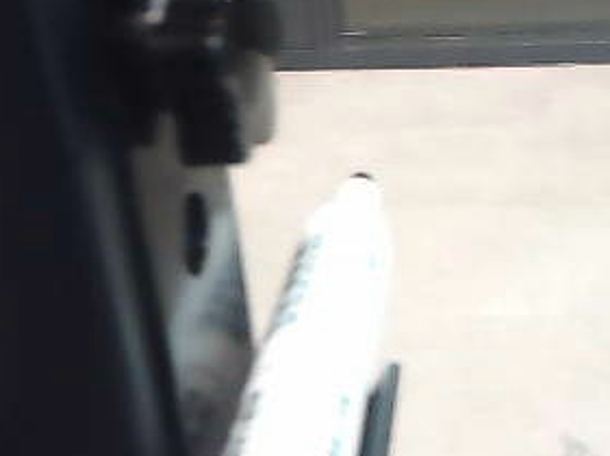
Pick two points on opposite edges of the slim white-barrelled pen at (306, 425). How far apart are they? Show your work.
Physical size ≈ 1.8 cm
Endpoints: (242, 402), (389, 455)
Size in the image = √((389 − 242)² + (455 − 402)²) = 156 px
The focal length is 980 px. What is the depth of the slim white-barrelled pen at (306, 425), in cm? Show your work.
Distance = focal length × physical size ÷ size in the image = 980 × 1.8 ÷ 156 = 11.3 cm
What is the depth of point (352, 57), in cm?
220.3
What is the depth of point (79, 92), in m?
0.080
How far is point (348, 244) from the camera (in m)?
0.147
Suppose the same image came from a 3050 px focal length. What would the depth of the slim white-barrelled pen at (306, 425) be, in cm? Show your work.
Distance = focal length × physical size ÷ size in the image = 3050 × 1.8 ÷ 156 = 35.2 cm
